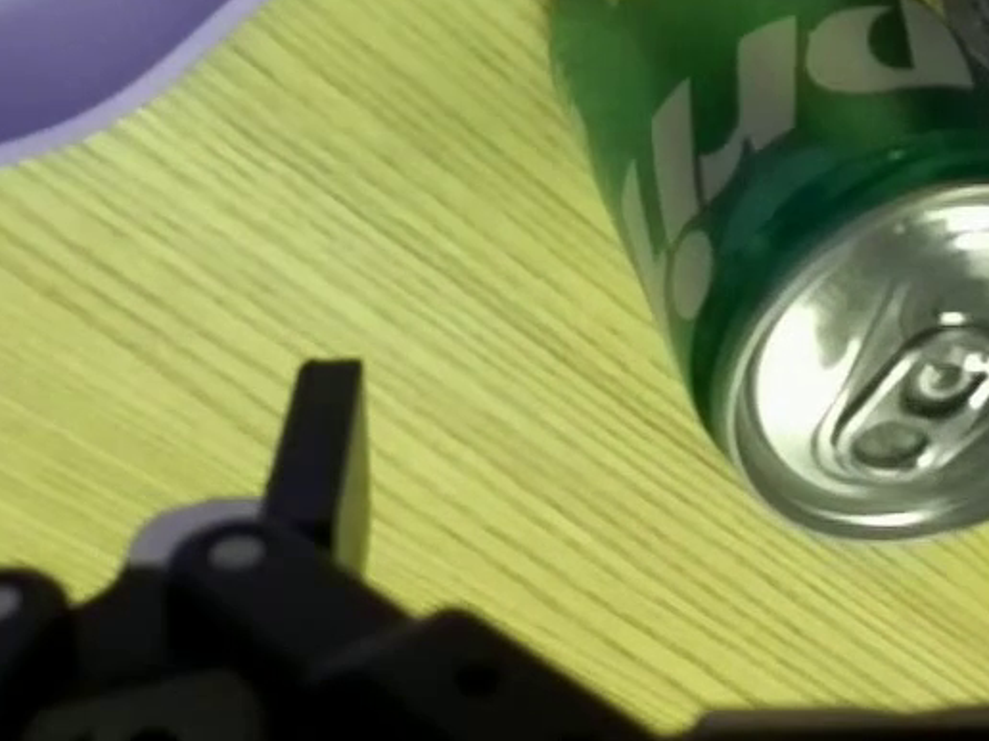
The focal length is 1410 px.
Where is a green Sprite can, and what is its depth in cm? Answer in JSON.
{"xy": [890, 249], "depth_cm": 16.4}
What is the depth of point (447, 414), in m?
0.296
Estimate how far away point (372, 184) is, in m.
0.264
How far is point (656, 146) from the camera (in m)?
0.197
